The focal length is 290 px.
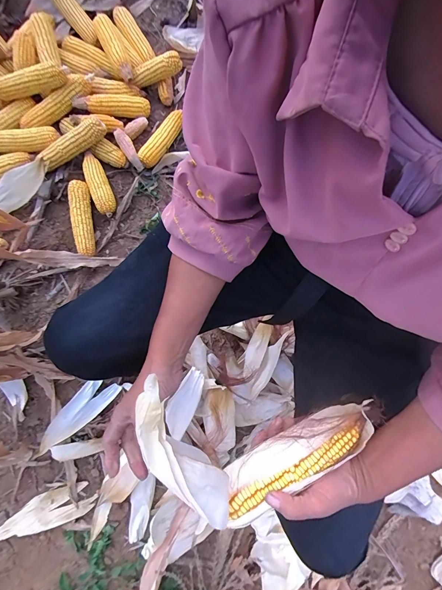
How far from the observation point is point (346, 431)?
0.32m

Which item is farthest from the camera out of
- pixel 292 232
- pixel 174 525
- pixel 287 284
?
pixel 174 525

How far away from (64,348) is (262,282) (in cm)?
26.1

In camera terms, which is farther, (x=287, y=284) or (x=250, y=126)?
(x=287, y=284)

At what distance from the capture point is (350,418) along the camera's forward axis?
325 mm

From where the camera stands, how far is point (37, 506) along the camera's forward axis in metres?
0.69

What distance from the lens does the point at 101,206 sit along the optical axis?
0.78 meters

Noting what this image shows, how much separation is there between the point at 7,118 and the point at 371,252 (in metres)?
0.99

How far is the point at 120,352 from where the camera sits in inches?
14.19

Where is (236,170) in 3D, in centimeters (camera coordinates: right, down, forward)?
(1.5, -12.0, 28.0)

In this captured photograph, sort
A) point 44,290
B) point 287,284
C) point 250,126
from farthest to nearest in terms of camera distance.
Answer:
point 44,290, point 287,284, point 250,126

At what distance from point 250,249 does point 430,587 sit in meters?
0.99

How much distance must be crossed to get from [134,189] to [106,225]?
0.13 metres

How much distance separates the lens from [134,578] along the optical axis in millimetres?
690

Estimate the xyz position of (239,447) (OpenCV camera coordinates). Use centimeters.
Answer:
(4.6, 37.7, 72.6)

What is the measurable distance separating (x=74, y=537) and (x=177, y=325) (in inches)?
27.68

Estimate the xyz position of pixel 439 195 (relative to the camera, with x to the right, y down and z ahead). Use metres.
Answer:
(0.141, -0.064, 0.190)

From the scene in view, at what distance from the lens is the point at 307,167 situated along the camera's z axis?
0.713 ft

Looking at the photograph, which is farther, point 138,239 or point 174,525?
point 138,239

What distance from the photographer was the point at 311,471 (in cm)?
31.3

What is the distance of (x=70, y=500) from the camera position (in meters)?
0.70

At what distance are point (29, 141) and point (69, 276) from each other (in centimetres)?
37.6

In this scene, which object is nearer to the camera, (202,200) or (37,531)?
(202,200)
